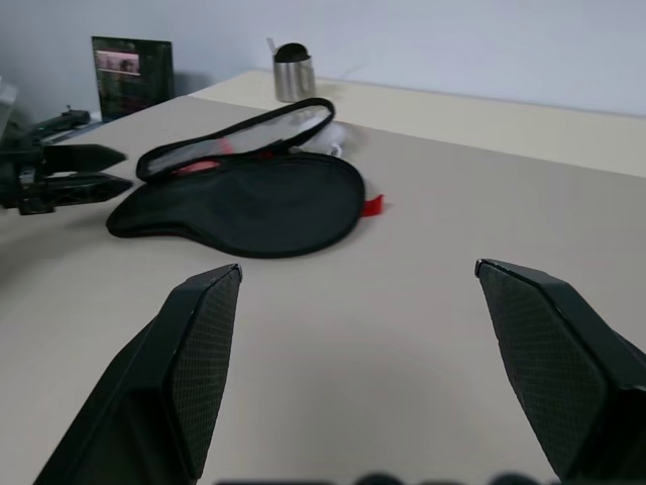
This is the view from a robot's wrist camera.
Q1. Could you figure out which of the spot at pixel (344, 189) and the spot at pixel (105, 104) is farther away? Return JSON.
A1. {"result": "spot at pixel (105, 104)"}

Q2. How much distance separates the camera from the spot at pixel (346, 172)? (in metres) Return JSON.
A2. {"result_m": 0.457}

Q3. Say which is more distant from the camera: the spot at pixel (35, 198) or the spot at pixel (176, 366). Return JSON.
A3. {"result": "spot at pixel (35, 198)"}

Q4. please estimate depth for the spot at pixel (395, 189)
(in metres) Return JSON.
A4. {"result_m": 0.443}

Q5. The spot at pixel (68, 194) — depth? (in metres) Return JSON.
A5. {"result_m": 0.383}

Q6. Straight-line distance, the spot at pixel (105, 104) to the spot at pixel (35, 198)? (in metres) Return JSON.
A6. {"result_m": 0.871}

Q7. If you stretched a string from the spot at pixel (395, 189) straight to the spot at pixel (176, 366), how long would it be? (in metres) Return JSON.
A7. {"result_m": 0.404}

